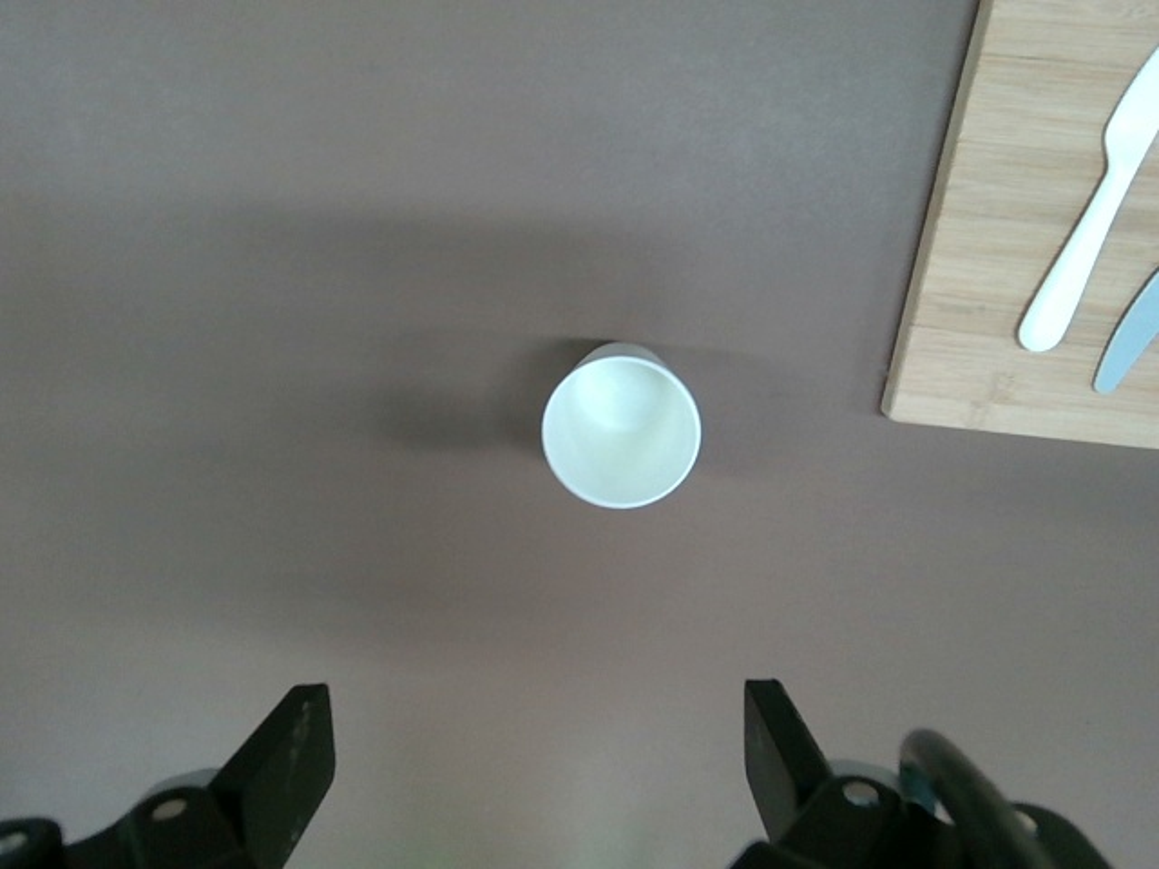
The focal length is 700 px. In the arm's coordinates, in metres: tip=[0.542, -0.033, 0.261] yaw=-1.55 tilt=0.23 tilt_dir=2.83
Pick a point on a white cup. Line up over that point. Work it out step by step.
White cup: pixel (622, 417)
Where the gripper would land: (592, 397)
Error right in the picture: about 0.017 m
Error up in the picture: about -0.011 m
Picture right, in the arm's axes = (cos(yaw), sin(yaw)) = (cos(-1.55), sin(-1.55)) = (0.021, -1.000)
Picture up, in the arm's axes = (-sin(yaw), cos(yaw)) = (1.000, 0.021)
Move = error right * picture right + error up * picture up = 0.017 * (0.021, -1.000) + (-0.011) * (1.000, 0.021) = (-0.011, -0.017) m
Goal = tip + move = (0.542, -0.033) + (-0.011, -0.017) = (0.531, -0.050) m
Length of the move = sqrt((-0.011)^2 + (-0.017)^2) = 0.02025 m
Lined up before the move (within 0.02 m)? 0.02025 >= 0.02, so no
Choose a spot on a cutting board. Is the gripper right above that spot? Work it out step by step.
Cutting board: pixel (1053, 64)
Where the gripper would land: (592, 397)
Error right in the picture: about 0.224 m
Error up in the picture: about 0.168 m
Picture right, in the arm's axes = (cos(yaw), sin(yaw)) = (cos(-1.55), sin(-1.55)) = (0.021, -1.000)
Picture up, in the arm's axes = (-sin(yaw), cos(yaw)) = (1.000, 0.021)
Move = error right * picture right + error up * picture up = 0.224 * (0.021, -1.000) + 0.168 * (1.000, 0.021) = (0.173, -0.220) m
Goal = tip + move = (0.542, -0.033) + (0.173, -0.220) = (0.715, -0.253) m
Length of the move = sqrt(0.173^2 + (-0.220)^2) = 0.280 m
Lined up (within 0.02 m)? 0.280 >= 0.02, so no
